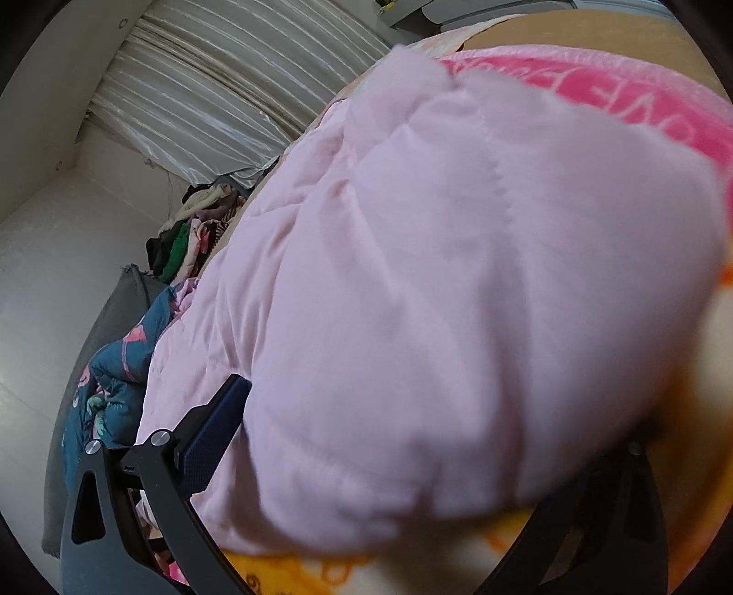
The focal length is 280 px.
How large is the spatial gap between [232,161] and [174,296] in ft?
6.109

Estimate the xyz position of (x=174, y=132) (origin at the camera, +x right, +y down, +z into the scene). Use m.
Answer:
(-1.702, -1.502, 1.753)

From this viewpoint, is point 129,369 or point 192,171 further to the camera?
point 192,171

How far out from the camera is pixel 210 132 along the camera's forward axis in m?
1.886

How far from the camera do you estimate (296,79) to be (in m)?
1.753

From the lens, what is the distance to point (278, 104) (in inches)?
72.74

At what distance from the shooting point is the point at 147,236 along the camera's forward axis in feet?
6.962

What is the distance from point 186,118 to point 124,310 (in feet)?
5.580

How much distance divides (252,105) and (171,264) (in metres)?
1.440

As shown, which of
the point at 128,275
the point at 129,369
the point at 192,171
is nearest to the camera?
the point at 129,369

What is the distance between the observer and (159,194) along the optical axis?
83.19 inches

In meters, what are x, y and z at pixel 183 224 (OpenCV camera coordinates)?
(-1.406, -0.592, 1.794)

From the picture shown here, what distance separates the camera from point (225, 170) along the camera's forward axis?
214.0 centimetres

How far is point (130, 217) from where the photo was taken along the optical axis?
204.6cm

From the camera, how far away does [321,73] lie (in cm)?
177.3

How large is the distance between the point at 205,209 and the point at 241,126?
828 millimetres

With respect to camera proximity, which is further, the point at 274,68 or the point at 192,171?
the point at 192,171
